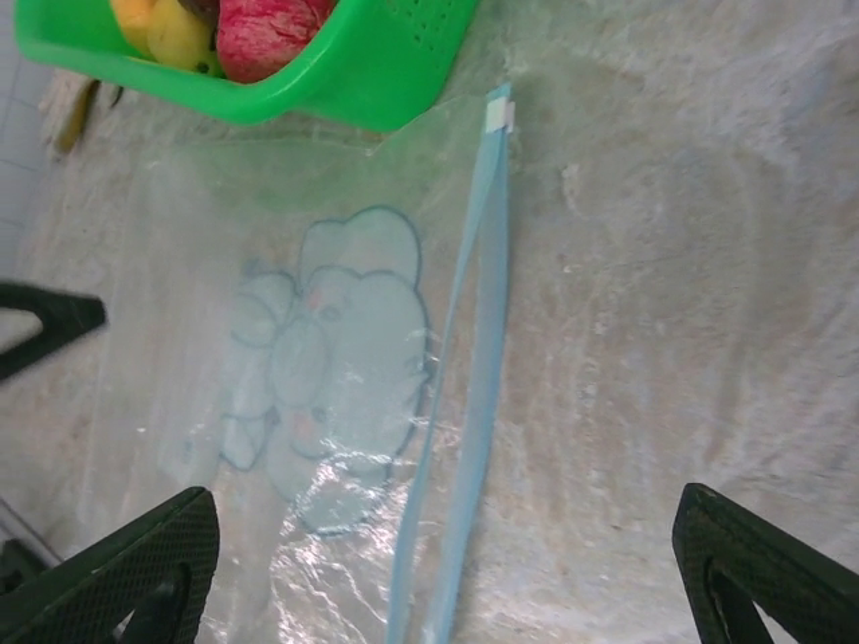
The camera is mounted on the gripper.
Horizontal alignment with the food seen at 263,34 requires moving which way, left or right? Tell me briefly.
Answer: That's left.
Which way should the end effector shift to line up with the green basket seen at 373,70, left or right? Tell me briefly.
Answer: From what I can see, left.
Along the gripper's forward direction, how far do the fingertips have left to the green basket seen at 373,70? Tell me briefly.
Answer: 0.180m more.
With 0.3m more along my pointing direction, would I still be short of the food seen at 263,34?
Answer: no
